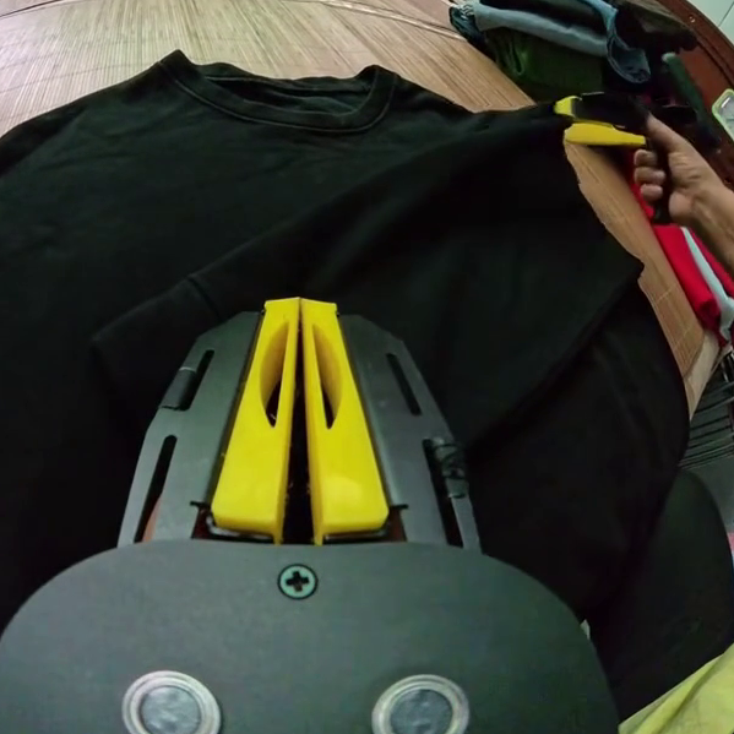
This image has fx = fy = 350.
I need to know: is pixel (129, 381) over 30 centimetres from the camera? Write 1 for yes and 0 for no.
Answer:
0
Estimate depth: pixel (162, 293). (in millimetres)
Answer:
204 millimetres.
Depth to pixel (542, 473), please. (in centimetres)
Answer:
28.9 centimetres.
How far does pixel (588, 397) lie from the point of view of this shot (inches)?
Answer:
13.6 inches.
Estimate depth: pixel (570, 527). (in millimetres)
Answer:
286 millimetres.
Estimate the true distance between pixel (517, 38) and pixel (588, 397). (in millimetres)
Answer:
981 millimetres.
